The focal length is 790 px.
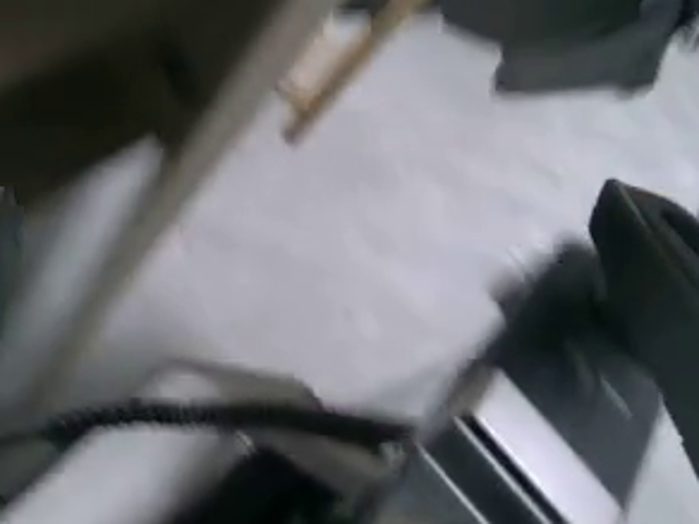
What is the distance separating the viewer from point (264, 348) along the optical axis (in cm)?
105.5

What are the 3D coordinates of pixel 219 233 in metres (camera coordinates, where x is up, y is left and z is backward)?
(0.039, 0.181, -1.058)

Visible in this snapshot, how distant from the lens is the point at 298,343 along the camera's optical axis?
1.094 meters

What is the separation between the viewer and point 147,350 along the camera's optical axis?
3.105ft

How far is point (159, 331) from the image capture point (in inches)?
38.02

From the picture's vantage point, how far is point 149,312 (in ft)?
3.159

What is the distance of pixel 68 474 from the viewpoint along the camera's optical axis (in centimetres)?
58.6

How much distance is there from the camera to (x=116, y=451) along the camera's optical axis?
0.613m

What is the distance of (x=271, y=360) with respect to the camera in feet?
3.465

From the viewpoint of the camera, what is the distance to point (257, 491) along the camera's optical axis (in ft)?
2.261
